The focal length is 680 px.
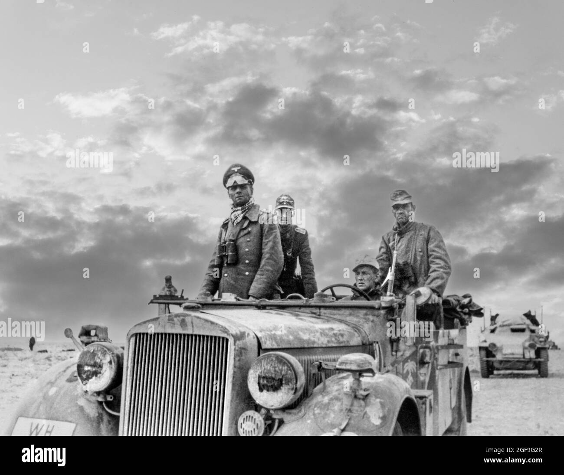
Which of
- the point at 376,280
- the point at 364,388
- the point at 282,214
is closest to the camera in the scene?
the point at 364,388

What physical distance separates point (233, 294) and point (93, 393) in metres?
1.64

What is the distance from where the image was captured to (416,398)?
4668mm

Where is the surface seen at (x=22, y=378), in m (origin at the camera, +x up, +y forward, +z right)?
(-3.08, 14.83, -5.69)

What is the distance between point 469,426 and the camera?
9.09 m

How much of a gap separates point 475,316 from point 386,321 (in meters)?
2.22

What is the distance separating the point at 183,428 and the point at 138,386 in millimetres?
427

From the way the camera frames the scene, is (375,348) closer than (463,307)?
Yes

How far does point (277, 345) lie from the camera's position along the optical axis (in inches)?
170

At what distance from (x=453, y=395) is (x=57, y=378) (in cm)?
372

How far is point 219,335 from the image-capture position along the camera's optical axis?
13.3 feet

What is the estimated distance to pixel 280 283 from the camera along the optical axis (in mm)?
8148

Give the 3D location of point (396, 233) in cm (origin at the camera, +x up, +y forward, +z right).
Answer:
(4, 724, 122)

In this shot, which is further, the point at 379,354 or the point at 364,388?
the point at 379,354

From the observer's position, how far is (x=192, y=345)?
162 inches

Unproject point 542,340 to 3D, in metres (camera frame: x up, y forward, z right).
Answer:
(-2.61, 17.11, 6.59)

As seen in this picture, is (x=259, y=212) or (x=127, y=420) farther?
(x=259, y=212)

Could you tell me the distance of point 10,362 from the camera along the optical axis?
60.6 ft

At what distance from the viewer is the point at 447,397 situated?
6312mm

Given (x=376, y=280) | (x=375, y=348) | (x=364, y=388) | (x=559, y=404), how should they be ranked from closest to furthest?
(x=364, y=388) → (x=375, y=348) → (x=376, y=280) → (x=559, y=404)

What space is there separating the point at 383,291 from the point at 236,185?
1848 mm

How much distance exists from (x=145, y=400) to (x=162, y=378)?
202mm

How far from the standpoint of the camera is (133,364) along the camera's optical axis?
4.32 meters
